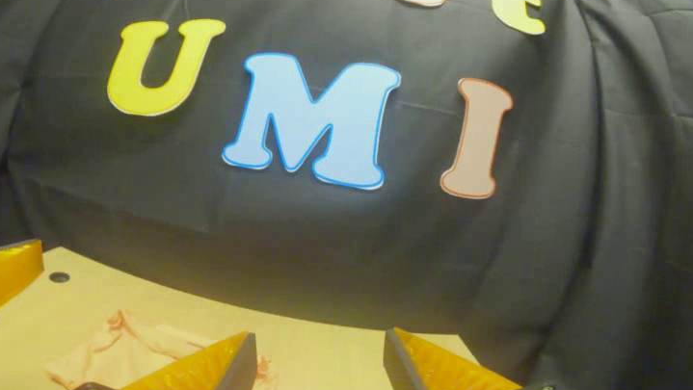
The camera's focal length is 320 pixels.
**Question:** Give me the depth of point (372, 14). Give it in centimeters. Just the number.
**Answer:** 62.3

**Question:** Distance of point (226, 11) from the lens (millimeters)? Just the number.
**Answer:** 601

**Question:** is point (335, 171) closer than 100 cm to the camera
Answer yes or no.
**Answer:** Yes.

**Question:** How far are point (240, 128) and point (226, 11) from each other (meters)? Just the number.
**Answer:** 0.377

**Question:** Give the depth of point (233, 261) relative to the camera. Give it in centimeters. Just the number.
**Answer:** 62.3

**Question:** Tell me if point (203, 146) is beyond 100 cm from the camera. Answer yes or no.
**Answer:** No.

